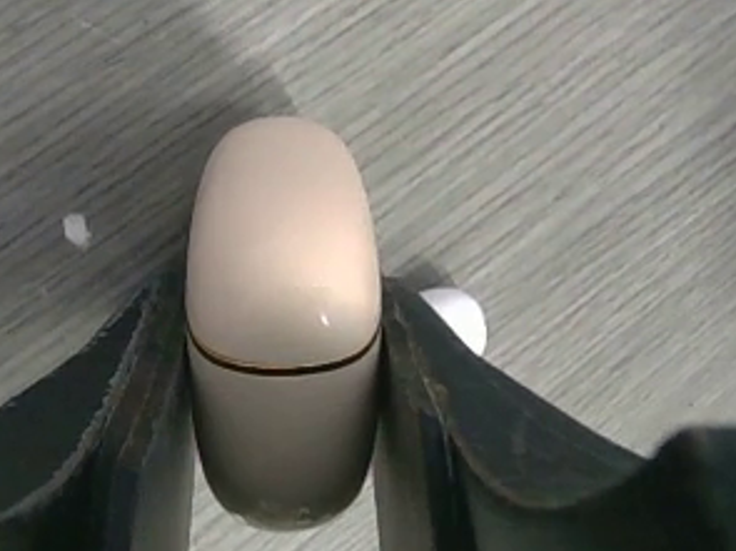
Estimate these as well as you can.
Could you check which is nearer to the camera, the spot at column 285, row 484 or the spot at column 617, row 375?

spot at column 285, row 484

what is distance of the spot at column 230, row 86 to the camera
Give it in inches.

5.6

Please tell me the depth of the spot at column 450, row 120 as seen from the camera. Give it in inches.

6.5

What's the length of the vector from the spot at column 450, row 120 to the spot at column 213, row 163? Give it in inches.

2.2

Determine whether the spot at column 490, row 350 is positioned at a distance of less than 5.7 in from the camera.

No

